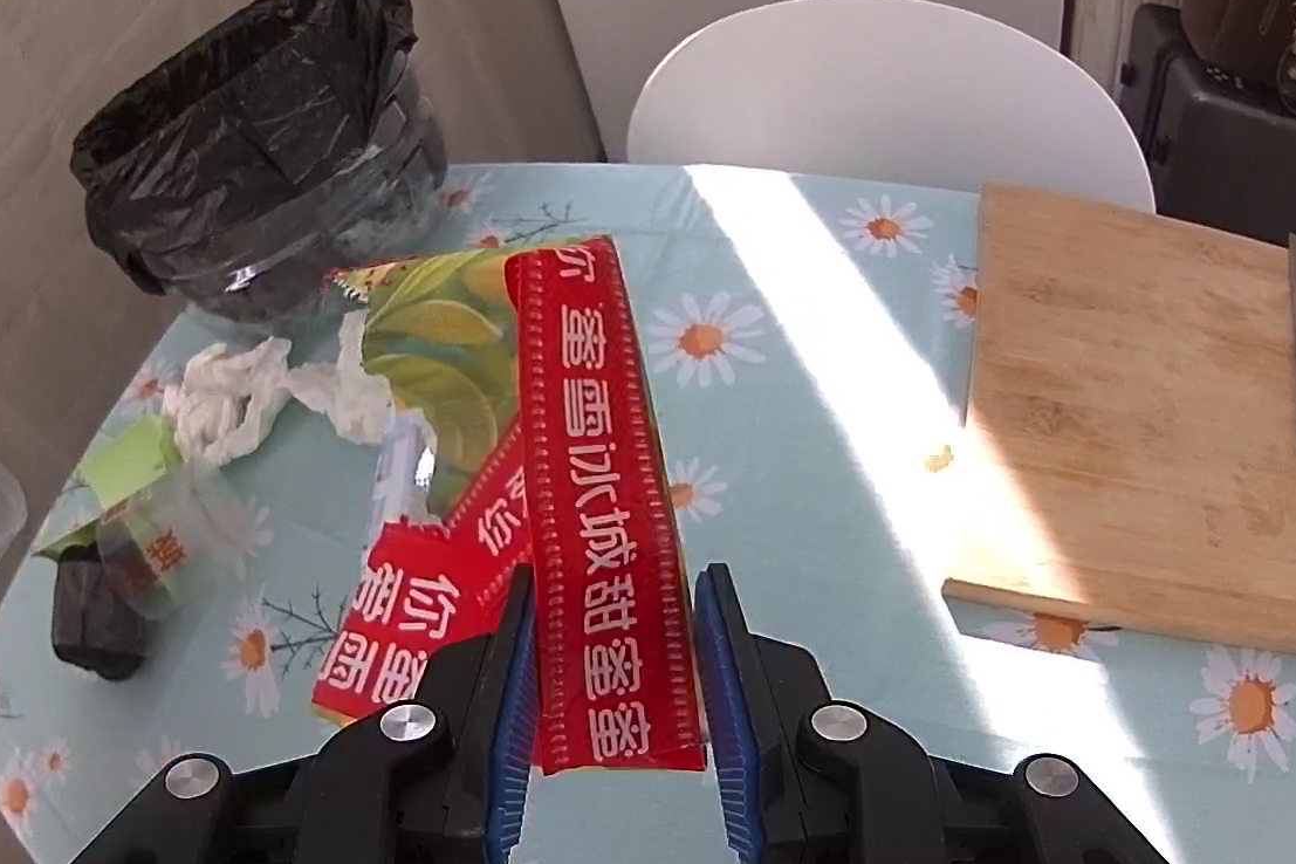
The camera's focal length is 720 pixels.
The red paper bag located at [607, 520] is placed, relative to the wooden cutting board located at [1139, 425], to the left in this shot.
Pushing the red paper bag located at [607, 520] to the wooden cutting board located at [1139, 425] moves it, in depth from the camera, farther
